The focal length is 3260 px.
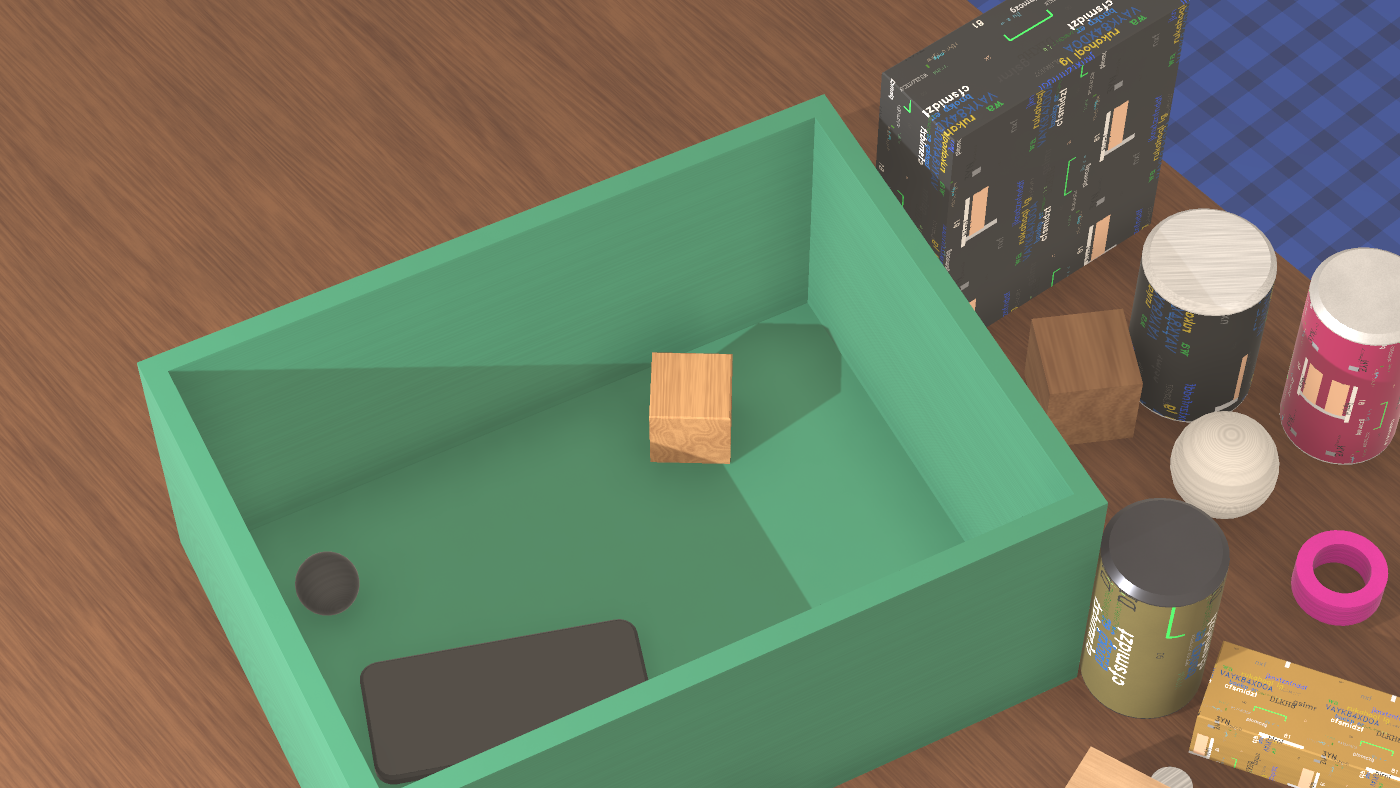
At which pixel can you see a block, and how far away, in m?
[1085, 375], 1.811 m

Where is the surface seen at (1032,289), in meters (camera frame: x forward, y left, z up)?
(1.899, -0.194, 0.061)

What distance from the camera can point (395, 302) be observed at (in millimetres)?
1716

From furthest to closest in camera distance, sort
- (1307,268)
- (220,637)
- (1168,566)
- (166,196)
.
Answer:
(1307,268)
(166,196)
(220,637)
(1168,566)

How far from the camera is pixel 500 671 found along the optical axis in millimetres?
1749

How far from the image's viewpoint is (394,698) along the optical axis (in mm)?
1740

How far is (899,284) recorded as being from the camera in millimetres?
1744

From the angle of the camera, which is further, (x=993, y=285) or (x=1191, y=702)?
(x=993, y=285)

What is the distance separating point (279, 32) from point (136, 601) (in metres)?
0.419

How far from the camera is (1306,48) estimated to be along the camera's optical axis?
10.273ft

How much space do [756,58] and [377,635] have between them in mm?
468

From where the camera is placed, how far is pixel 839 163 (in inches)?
69.25

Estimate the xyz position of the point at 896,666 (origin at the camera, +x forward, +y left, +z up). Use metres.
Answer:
(1.648, -0.099, -0.138)

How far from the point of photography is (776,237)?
6.026ft

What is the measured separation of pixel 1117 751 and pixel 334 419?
458 millimetres

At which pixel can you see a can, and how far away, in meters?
[1153,607], 1.649 meters

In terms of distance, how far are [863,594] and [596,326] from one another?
30.0 cm

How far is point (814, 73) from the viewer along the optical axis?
2010mm

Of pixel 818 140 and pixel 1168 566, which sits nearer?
pixel 1168 566
